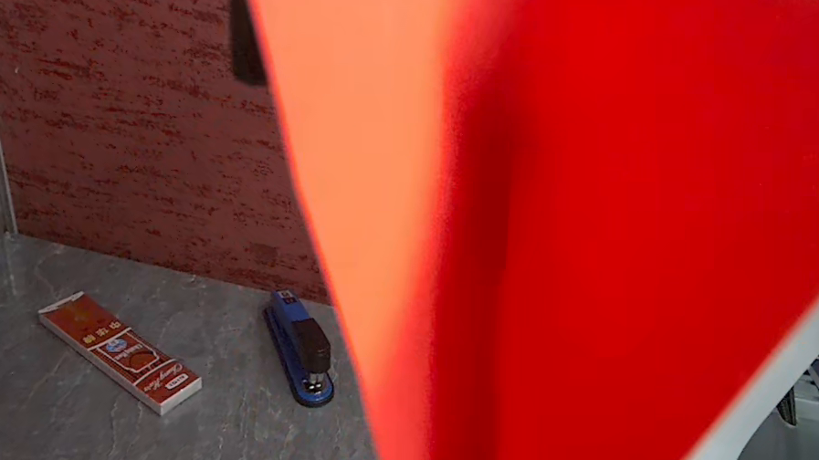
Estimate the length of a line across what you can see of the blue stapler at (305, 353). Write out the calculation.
Real size ≈ 14.1 cm
Endpoints: (283, 291), (324, 405)
Apparent size = √((324 - 283)² + (405 - 291)²) = 121 px
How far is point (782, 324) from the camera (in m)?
0.054
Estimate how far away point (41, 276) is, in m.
0.721
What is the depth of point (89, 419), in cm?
57.8
